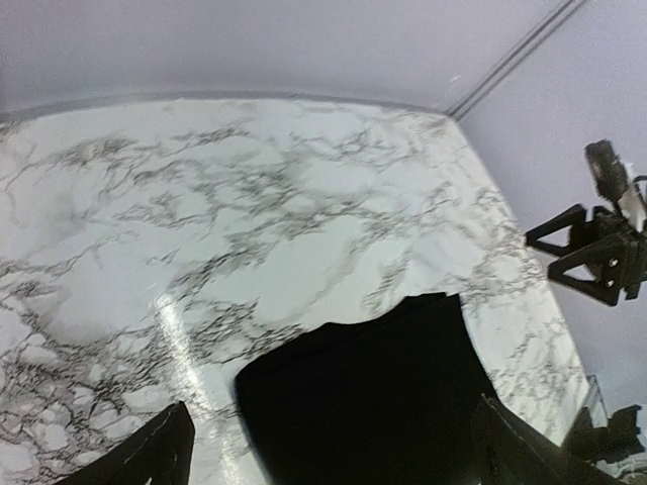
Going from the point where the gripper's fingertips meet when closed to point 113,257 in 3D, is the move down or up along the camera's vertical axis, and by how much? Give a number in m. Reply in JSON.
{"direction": "up", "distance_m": 0.046}

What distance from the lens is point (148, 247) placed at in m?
0.290

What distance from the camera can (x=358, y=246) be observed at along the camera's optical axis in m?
0.413

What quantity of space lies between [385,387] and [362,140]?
0.361m

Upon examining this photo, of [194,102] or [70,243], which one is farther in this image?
[194,102]

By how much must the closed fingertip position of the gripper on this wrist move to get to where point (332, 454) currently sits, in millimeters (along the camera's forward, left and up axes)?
(189, -1, -140)

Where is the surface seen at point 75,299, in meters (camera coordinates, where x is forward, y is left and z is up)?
(0.237, 0.220, -0.043)

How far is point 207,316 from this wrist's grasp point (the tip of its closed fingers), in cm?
22.7

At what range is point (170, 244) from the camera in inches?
11.92

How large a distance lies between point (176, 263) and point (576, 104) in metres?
0.775

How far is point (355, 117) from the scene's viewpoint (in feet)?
1.757

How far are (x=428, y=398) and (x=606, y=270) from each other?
237 mm

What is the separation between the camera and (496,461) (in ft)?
0.248

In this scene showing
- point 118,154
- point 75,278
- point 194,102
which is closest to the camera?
point 75,278

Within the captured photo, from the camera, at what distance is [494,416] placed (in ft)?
0.260

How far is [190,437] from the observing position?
0.092 m

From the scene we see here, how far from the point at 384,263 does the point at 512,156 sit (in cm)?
50.8

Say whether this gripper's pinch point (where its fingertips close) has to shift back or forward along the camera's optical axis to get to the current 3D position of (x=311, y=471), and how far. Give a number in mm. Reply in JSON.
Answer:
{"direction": "forward", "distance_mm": 174}

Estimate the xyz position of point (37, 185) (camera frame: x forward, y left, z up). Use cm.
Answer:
(25.2, 29.4, 6.4)

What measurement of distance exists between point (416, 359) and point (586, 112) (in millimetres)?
617

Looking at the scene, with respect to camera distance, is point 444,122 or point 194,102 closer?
point 194,102

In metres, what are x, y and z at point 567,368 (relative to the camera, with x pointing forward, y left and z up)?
(0.538, -0.473, -0.237)

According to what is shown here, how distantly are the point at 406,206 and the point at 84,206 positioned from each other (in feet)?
1.368

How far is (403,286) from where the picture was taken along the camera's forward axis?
41.8cm

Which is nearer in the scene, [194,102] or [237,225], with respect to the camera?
[237,225]

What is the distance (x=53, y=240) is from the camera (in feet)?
0.800

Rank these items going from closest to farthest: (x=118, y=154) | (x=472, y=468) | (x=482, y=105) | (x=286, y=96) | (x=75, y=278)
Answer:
(x=75, y=278) < (x=118, y=154) < (x=472, y=468) < (x=286, y=96) < (x=482, y=105)
